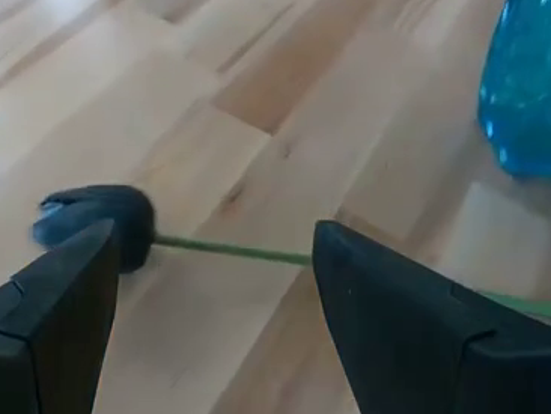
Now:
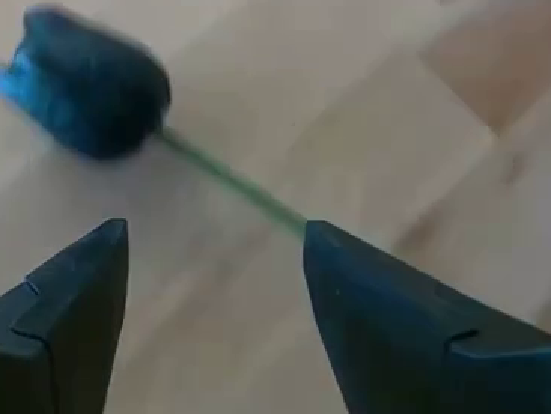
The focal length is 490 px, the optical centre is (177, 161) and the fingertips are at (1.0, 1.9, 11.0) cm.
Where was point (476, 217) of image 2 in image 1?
[267, 182]
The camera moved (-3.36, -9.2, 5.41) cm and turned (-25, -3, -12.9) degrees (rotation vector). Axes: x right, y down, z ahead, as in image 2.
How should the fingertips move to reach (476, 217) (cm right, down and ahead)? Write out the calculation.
Match in image 1: (267, 182)
Lens distortion: small
Corrected for the turn = (267, 182) rotated by (25, 3, 12.9) degrees = (319, -16)
Disparity in y = -16 - 217 = -233 px
Pixels from centre = -16 - 161 = -177 px
Depth = (focal length * move down - pixels from centre * move ahead) / disparity = (490 * (-9.2) - (-177) * 5.41) / (-233) = (-4508 - (-957.57)) / (-233) = -3550.43 / (-233) = 15.2 cm
Right of the camera = (x - centre x) * depth / focal length = (476 - 177) * 15.2 / 490 = 9.3 cm
Down from the camera = (y - centre y) * depth / focal length = (217 - 161) * 15.2 / 490 = 1.7 cm
From the fingertips = (right, down, depth) - fingertips = (9.3, 1.7, 15.2) - (1.0, 1.9, 11.0) = (8.3, -0.2, 4.2) cm
Would the fingertips close on that exact spot? no
